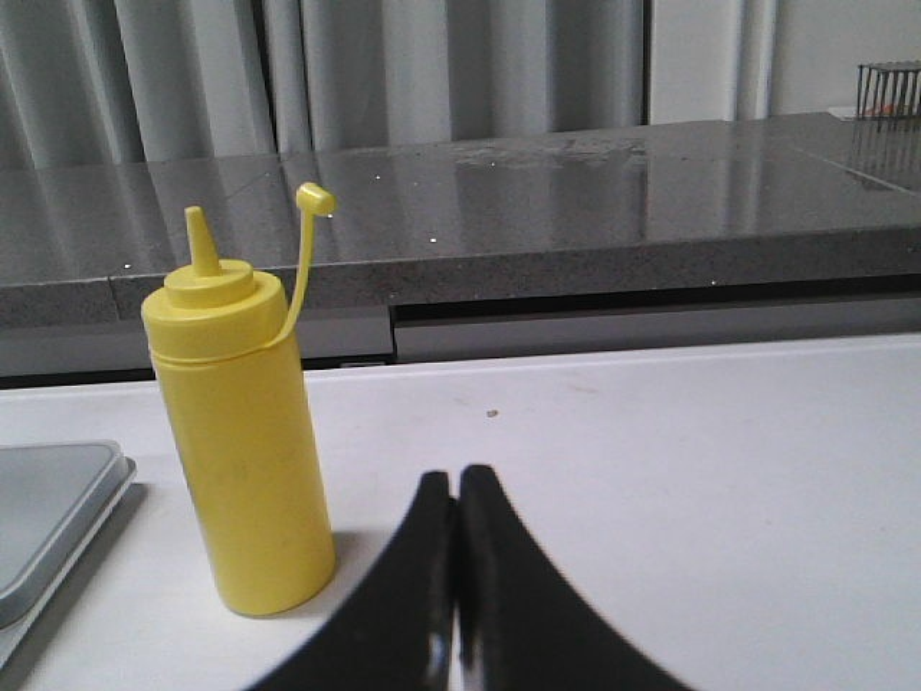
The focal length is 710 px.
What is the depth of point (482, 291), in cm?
58.0
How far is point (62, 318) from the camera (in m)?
0.598
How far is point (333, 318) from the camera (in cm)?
61.7
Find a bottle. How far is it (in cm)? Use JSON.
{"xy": [219, 320], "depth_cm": 29.6}
